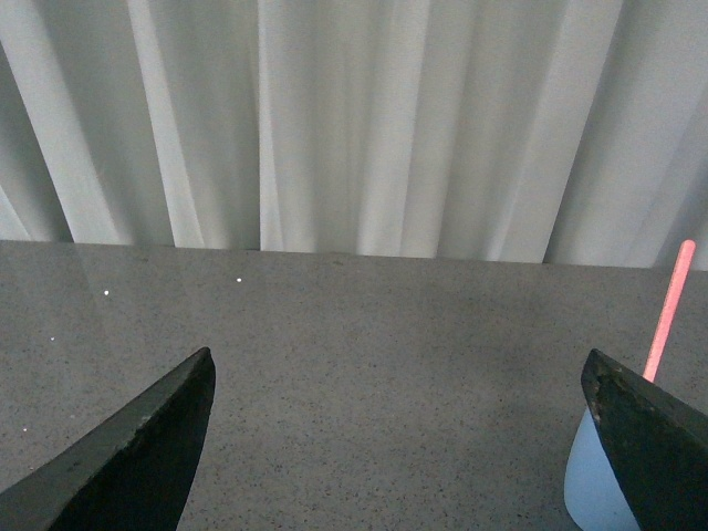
| farther object (pixel (54, 447) | pixel (143, 162)) | pixel (143, 162) |
| proximity winner pixel (126, 454) vs pixel (133, 302) | pixel (126, 454) |
| camera-to-pixel (233, 315) distance | 54.6 cm |
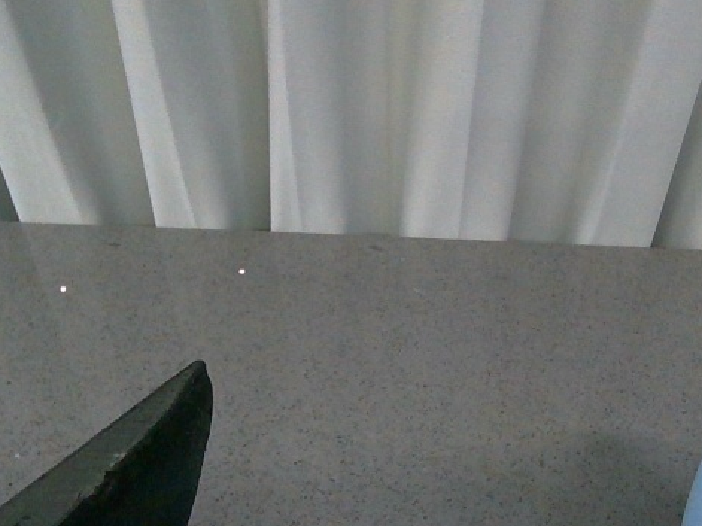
| farther object (pixel (595, 392) | pixel (529, 185)) | pixel (529, 185) |
| proximity winner pixel (242, 425) vs pixel (449, 130) | pixel (242, 425) |
| camera-to-pixel (134, 328) distance | 54.7 cm |
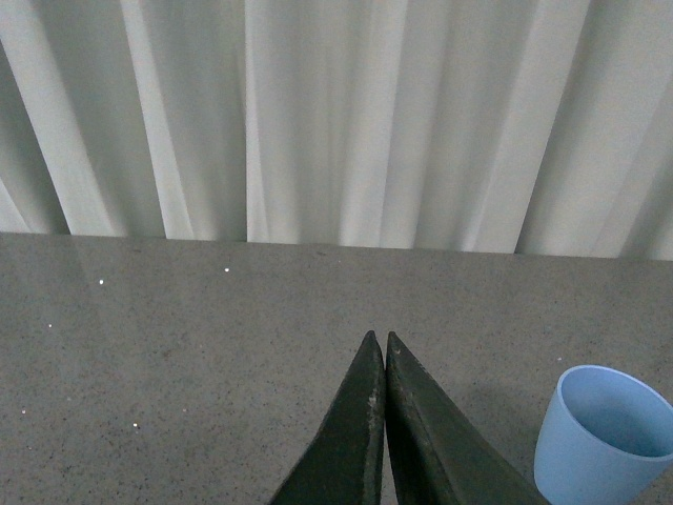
| farther object (pixel (155, 363) | pixel (271, 178)) | pixel (271, 178) |
| proximity winner pixel (386, 369) vs pixel (250, 269) | pixel (386, 369) |
| camera-to-pixel (405, 205) distance | 63.2 cm |
